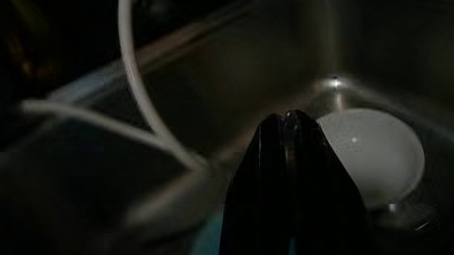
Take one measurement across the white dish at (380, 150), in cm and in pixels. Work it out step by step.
True span ≈ 12.9 cm
Edge pixels: (355, 108), (406, 195)
Apparent span = √((406 - 355)² + (195 - 108)²) = 101 px
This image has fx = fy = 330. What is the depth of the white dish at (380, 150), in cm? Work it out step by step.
Depth = focal length · true span / apparent span = 330 · 12.9 / 101 = 42.1 cm
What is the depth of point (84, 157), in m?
0.36
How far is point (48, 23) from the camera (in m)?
0.36
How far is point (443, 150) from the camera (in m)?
0.43
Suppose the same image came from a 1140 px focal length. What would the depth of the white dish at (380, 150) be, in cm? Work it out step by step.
Depth = focal length · true span / apparent span = 1140 · 12.9 / 101 = 145.6 cm
